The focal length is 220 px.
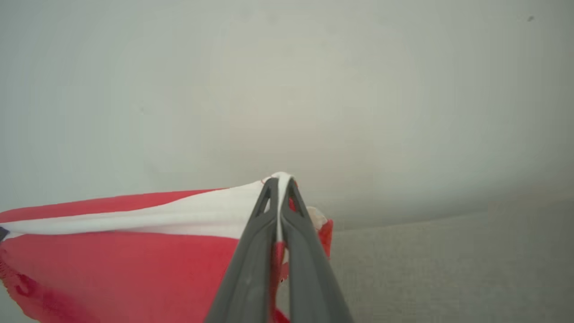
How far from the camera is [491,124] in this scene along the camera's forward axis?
33.4cm

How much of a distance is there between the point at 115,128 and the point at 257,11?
34.4 cm

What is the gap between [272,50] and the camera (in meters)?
0.31

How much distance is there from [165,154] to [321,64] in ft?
1.11

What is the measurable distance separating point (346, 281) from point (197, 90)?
1.191 ft

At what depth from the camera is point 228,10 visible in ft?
0.93

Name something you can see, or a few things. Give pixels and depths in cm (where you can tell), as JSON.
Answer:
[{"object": "garment", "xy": [111, 259]}, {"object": "table", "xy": [448, 269], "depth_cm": 25.8}]

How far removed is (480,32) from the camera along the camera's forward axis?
26.7 centimetres

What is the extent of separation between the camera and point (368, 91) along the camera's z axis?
0.33 m

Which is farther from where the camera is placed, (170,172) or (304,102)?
(170,172)

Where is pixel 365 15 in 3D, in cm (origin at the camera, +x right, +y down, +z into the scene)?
(9.9, -20.4, 27.2)

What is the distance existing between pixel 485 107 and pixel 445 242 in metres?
0.21

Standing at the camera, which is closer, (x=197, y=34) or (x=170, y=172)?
(x=197, y=34)

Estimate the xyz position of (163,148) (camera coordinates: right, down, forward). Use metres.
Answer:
(-0.241, -0.057, 0.428)

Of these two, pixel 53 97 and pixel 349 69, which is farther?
pixel 53 97

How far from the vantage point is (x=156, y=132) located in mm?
409

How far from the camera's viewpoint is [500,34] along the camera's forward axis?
0.27 metres

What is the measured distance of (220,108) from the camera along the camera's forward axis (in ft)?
1.20
